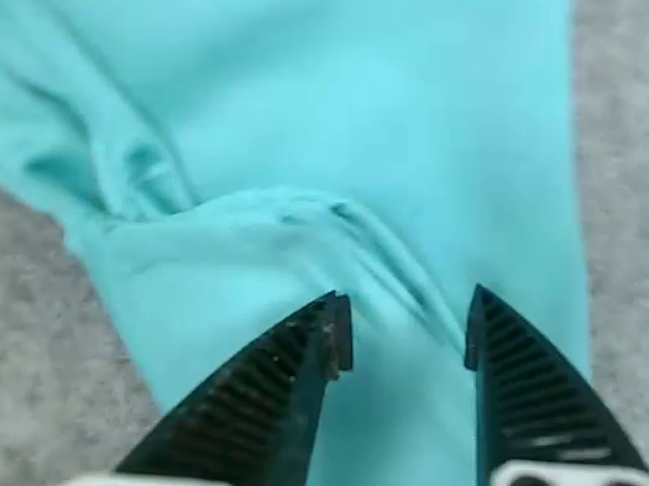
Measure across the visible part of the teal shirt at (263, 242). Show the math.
Actual size ≈ 12.9 cm
Endpoints: (66, 242), (581, 242)
Apparent size = 581 - 66 = 515 px
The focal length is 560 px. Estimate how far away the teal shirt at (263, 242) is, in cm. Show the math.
Distance = focal length * actual size / apparent size = 560 * 12.9 / 515 = 14.0 cm
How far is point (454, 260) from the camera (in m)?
0.148
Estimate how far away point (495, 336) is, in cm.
11.1
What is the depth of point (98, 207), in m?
0.132
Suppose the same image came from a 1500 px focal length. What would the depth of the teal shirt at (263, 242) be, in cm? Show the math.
Distance = focal length * actual size / apparent size = 1500 * 12.9 / 515 = 37.6 cm
